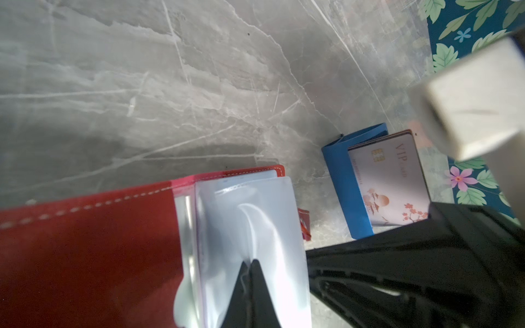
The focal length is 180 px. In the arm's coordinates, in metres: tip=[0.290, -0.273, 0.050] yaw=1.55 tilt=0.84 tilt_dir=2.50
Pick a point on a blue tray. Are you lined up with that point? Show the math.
Blue tray: at (346, 182)
Spot straight below the gripper: (227, 251)
Offset right in the image: about 0.126 m
Offset up in the image: about 0.049 m
Image right, in the arm's axes = (cos(yaw), sin(yaw)) = (cos(1.55), sin(1.55)) = (0.021, 1.000)
Image up, in the arm's axes = (-sin(yaw), cos(yaw)) = (-1.000, 0.021)
Move = offset right * image right + offset up * image up = 0.126 * (0.021, 1.000) + 0.049 * (-1.000, 0.021) = (-0.046, 0.127) m
Target = tip + move = (0.290, -0.273) + (-0.046, 0.127) = (0.244, -0.146) m
Distance to move = sqrt((-0.046)^2 + 0.127^2) = 0.135 m
Lined up (within 0.02 m)? 0.135 >= 0.02, so no
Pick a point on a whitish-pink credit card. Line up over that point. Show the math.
Whitish-pink credit card: at (394, 182)
Spot straight below the gripper: (227, 251)
Offset right in the image: about 0.151 m
Offset up in the image: about 0.048 m
Image right, in the arm's axes = (cos(yaw), sin(yaw)) = (cos(1.55), sin(1.55)) = (0.021, 1.000)
Image up, in the arm's axes = (-sin(yaw), cos(yaw)) = (-1.000, 0.021)
Move = offset right * image right + offset up * image up = 0.151 * (0.021, 1.000) + 0.048 * (-1.000, 0.021) = (-0.045, 0.152) m
Target = tip + move = (0.290, -0.273) + (-0.045, 0.152) = (0.245, -0.121) m
Distance to move = sqrt((-0.045)^2 + 0.152^2) = 0.159 m
Lined up before moving (within 0.02 m)? 0.159 >= 0.02, so no
